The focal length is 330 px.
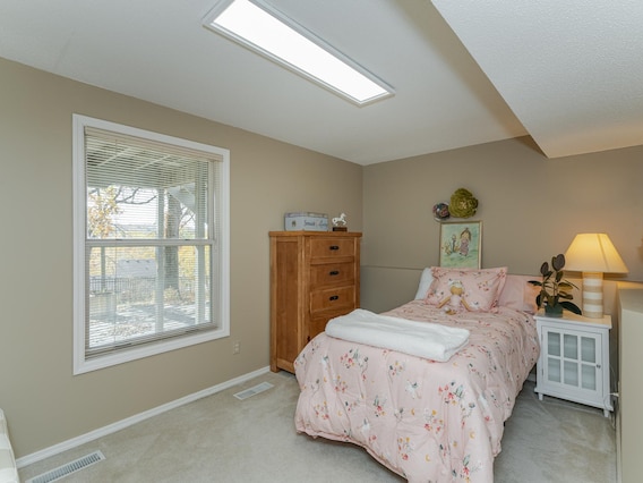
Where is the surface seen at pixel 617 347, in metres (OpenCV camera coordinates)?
(2.52, 0.90, 2.83)

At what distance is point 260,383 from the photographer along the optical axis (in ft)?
10.5

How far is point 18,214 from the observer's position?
6.86 ft

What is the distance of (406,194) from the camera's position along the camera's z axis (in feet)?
14.1

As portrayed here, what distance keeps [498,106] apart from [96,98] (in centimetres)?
298

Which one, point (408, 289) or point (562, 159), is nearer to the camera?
point (562, 159)

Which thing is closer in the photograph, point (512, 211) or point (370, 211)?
point (512, 211)

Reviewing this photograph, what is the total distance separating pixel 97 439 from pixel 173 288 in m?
1.15

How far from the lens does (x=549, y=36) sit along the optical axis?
55.2 inches

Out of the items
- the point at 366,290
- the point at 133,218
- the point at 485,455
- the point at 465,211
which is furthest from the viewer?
the point at 366,290

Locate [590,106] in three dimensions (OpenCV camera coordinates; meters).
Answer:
(1.70, -0.85, 2.10)

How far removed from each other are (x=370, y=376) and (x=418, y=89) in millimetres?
1944

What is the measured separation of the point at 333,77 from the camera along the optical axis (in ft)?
7.25

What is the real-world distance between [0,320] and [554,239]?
442 cm

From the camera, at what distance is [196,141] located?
292cm

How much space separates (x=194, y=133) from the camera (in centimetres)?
291

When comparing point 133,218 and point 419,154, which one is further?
point 419,154

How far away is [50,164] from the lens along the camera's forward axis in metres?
2.20

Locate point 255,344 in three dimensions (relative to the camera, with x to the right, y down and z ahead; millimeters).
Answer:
(-671, 1041, 3401)

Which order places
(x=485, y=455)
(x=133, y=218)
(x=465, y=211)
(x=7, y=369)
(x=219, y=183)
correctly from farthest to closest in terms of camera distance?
(x=465, y=211)
(x=219, y=183)
(x=133, y=218)
(x=7, y=369)
(x=485, y=455)

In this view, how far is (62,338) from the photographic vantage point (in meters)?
2.25

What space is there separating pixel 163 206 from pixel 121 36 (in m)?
1.33

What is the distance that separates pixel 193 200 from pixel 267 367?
1861mm
